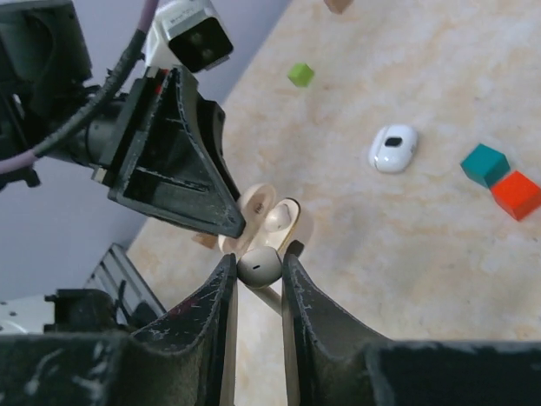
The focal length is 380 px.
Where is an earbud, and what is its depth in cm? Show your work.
Location: (258, 265)
Endpoints: (252, 251), (266, 286)
Span in the image = √((266 - 252)² + (286 - 251)²) = 38 px
Actual span ≈ 1.4 cm
Depth = focal length × actual span / span in the image = 380 × 1.4 / 38 = 14.0 cm
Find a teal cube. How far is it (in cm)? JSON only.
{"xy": [485, 167], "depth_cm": 31.2}
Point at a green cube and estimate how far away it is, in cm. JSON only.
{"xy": [301, 73], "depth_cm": 55.8}
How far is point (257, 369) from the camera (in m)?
0.40
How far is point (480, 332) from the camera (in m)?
0.28
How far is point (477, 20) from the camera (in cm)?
42.0
